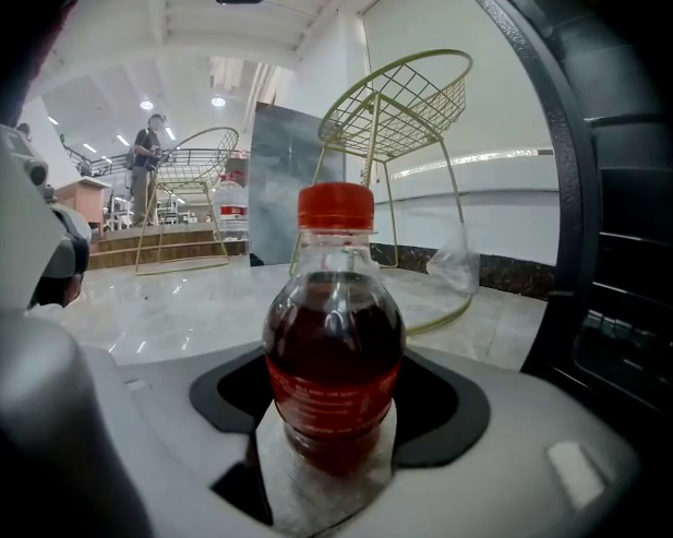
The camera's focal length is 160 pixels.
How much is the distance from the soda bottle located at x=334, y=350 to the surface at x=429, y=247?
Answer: 24.4 inches
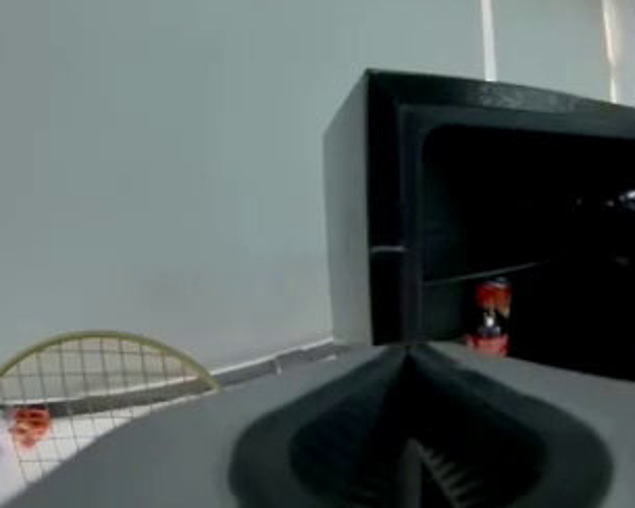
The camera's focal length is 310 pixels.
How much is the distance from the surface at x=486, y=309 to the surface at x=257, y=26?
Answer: 31.5 inches
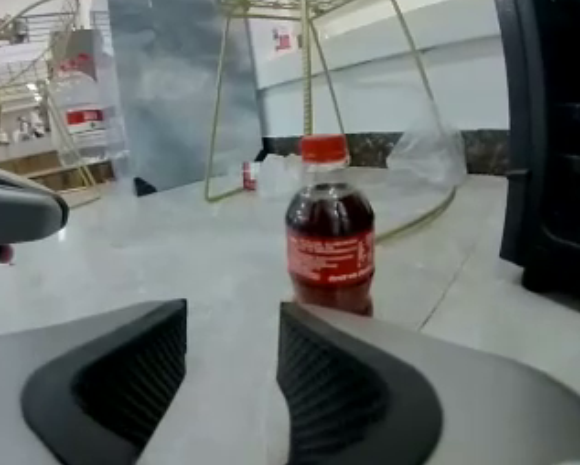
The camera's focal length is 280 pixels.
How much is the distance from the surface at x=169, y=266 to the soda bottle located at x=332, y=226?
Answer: 10.3 inches
